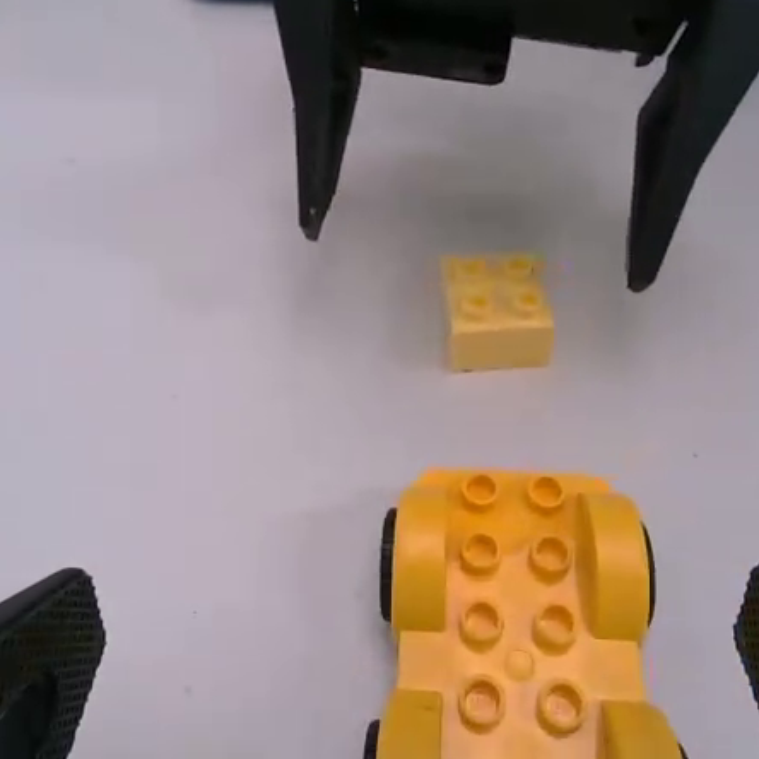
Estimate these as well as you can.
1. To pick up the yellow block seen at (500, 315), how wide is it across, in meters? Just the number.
0.033
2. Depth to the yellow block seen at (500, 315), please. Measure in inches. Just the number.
8.2
